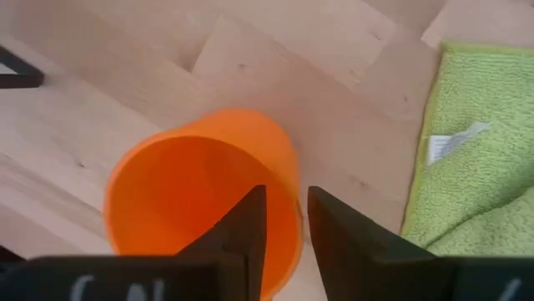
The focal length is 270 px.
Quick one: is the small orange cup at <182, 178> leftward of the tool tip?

Yep

